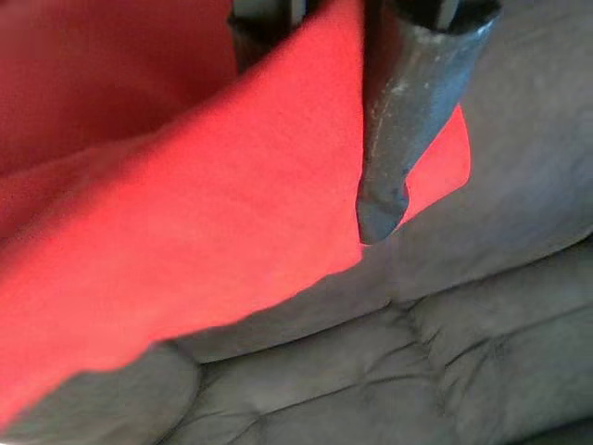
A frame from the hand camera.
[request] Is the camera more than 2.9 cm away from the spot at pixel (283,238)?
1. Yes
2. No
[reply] 1. Yes
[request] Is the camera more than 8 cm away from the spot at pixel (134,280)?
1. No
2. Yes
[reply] 1. No
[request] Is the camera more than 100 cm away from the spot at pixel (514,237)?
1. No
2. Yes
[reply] 1. No
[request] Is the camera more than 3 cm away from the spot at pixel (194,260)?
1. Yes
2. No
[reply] 1. Yes
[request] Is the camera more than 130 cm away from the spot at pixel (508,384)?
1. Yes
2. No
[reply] 2. No
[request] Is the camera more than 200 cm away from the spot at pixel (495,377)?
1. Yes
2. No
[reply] 2. No
